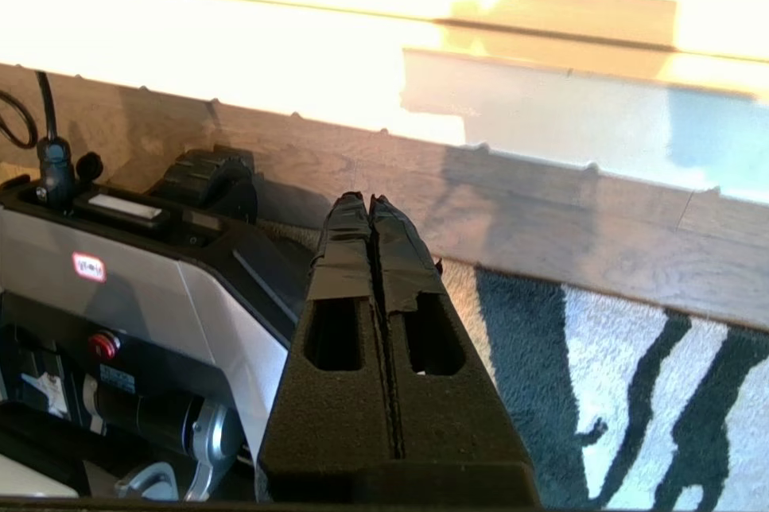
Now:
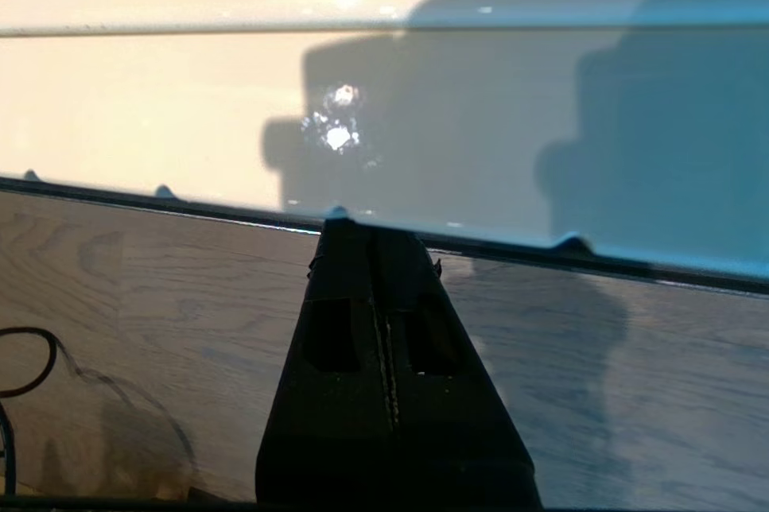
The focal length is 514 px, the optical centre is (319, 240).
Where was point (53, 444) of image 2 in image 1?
[76, 128]
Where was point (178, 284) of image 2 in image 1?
out of view
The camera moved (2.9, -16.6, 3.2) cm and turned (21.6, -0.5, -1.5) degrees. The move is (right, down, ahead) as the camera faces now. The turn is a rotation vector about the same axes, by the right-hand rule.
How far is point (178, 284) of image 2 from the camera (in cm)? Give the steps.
Match in image 1: out of view, so can't triangulate
Depth ≈ 58.4 cm
